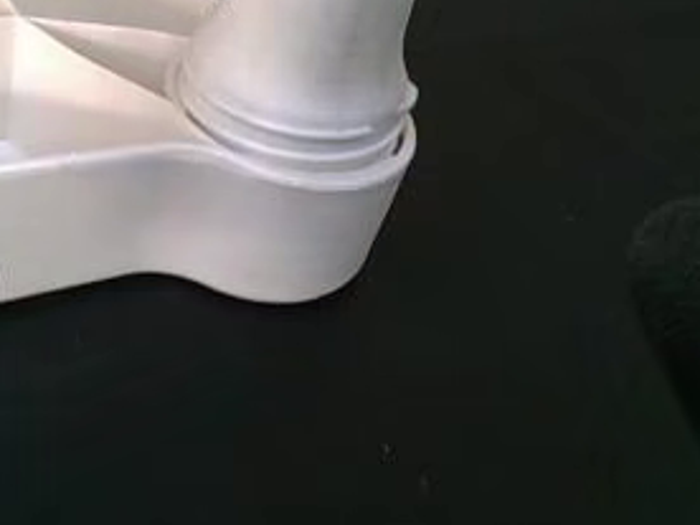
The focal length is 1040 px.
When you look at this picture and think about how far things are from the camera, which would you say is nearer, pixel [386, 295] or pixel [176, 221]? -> Should be pixel [176, 221].
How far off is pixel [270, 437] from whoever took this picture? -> Maybe 0.227 meters.
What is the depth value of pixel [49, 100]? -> Approximately 0.222 meters.
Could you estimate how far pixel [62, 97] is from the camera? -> Depth: 0.221 meters.
